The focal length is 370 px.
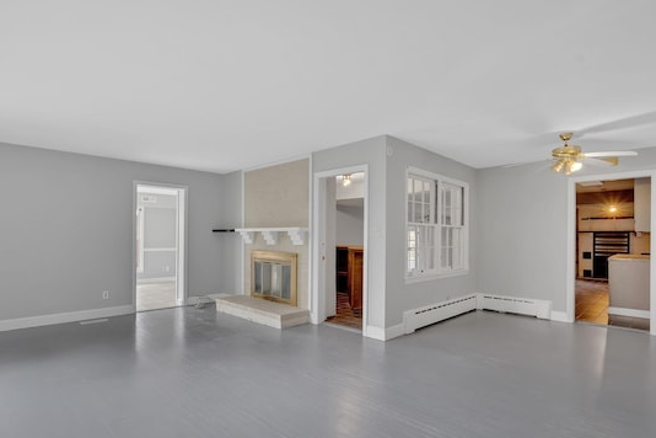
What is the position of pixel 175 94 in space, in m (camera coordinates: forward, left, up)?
(3.22, 1.31, 1.06)

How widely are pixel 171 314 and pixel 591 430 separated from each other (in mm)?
5299

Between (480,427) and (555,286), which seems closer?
(480,427)

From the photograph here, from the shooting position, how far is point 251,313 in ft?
17.7

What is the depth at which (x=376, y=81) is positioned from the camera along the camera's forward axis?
9.75ft

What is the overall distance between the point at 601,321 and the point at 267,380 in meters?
5.16

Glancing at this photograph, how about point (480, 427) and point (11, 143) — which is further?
point (11, 143)

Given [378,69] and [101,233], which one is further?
[101,233]

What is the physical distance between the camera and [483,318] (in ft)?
18.8

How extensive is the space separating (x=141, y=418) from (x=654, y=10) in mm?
3841

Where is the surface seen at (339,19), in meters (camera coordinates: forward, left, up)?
(2.14, -0.06, 1.10)

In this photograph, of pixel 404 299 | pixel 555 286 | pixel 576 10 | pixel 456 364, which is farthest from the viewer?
pixel 555 286

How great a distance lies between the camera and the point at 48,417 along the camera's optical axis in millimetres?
2432

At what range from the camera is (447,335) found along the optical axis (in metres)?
4.72

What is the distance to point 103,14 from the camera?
207 centimetres

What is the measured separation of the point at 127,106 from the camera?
3.49m

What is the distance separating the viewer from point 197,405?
8.70ft

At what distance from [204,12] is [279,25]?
409mm

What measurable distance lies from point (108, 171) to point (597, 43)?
19.6 feet

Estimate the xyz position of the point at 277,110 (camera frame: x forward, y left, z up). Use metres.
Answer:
(3.63, 0.49, 1.03)

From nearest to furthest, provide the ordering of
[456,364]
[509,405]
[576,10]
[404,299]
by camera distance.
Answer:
1. [576,10]
2. [509,405]
3. [456,364]
4. [404,299]

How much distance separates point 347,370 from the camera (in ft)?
11.2

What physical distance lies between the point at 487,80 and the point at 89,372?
4155 millimetres
